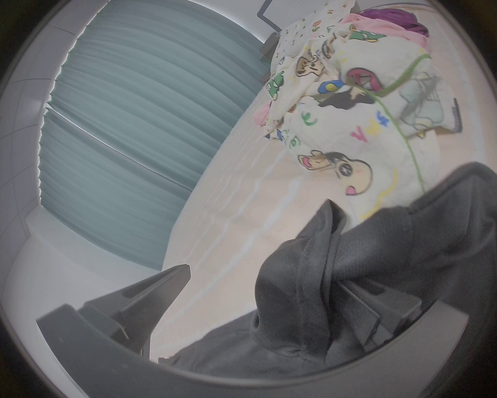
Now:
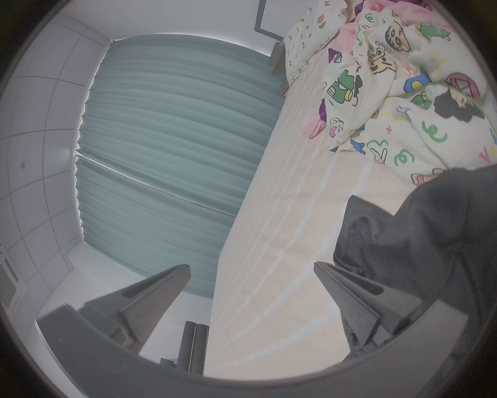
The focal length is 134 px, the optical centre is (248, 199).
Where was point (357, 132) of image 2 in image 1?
[280, 123]
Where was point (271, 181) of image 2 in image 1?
[225, 159]
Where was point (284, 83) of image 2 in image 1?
[268, 72]
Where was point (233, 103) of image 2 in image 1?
[213, 79]
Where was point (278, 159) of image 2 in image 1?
[236, 140]
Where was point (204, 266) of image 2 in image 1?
[157, 238]
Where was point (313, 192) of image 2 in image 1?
[245, 169]
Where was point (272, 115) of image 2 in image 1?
[248, 99]
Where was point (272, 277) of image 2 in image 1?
[203, 238]
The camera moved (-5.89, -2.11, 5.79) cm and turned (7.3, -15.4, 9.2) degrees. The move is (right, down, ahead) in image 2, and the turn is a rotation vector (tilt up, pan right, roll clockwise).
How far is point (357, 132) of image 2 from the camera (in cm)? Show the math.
In image 1: (280, 123)
Lens distortion: too large to triangulate
Estimated depth ≈ 13.7 cm
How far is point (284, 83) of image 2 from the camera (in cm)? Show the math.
In image 1: (268, 72)
Lens distortion: too large to triangulate
Estimated depth ≈ 97.8 cm
